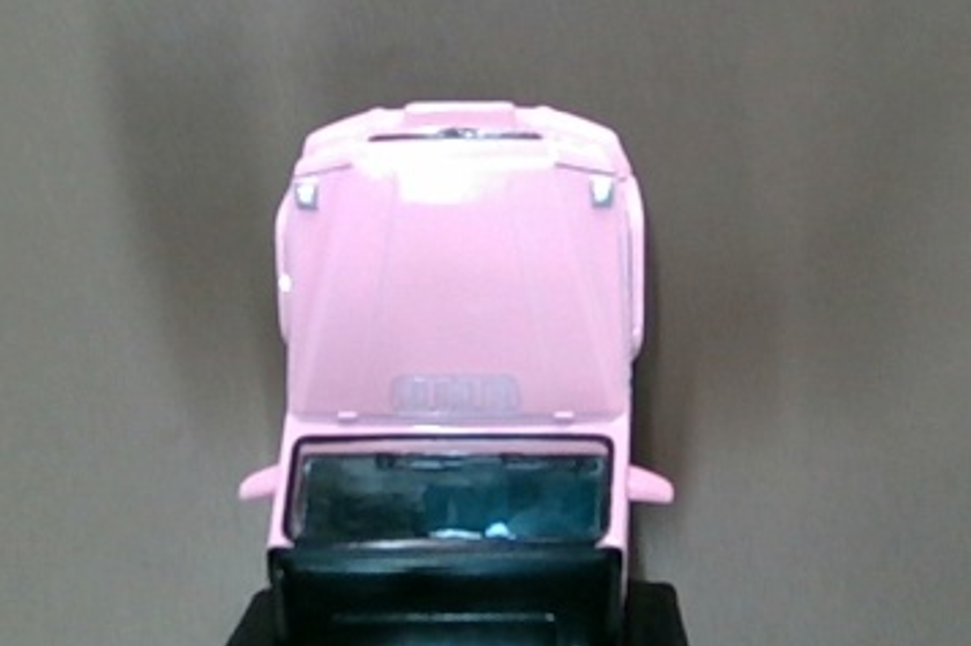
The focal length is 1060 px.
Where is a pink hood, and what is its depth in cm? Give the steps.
Position in the image: (462, 314)
Edges: (456, 106), (467, 427)
Span in pixels = sqrt((467 - 456)^2 + (427 - 106)^2) = 321 px
True span ≈ 4.3 cm
Depth = focal length * true span / span in pixels = 1060 * 4.3 / 321 = 14.2 cm
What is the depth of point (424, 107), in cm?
14.4
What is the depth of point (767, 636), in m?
0.17
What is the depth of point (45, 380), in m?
0.16
